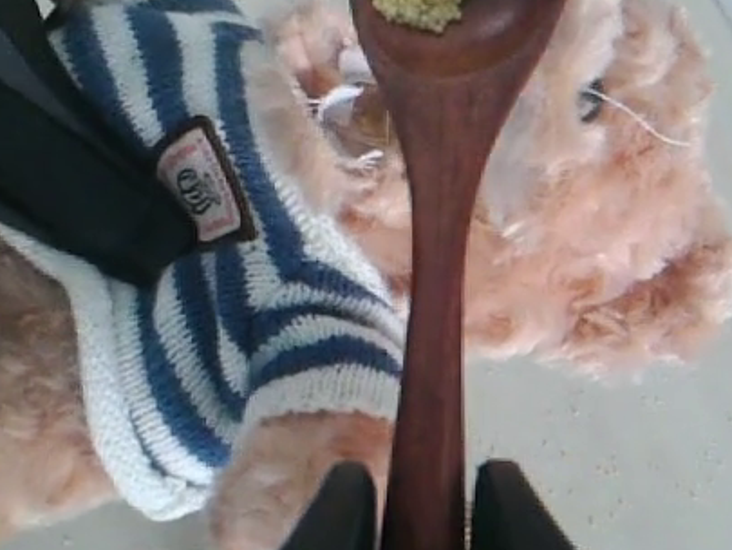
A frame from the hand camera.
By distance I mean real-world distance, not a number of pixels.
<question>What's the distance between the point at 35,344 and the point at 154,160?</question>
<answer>Approximately 5.4cm.</answer>
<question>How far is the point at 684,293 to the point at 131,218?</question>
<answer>Approximately 14.4cm.</answer>
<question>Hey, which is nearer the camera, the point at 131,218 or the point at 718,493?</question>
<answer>The point at 131,218.</answer>
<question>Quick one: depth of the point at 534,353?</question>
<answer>Approximately 23.0cm.</answer>
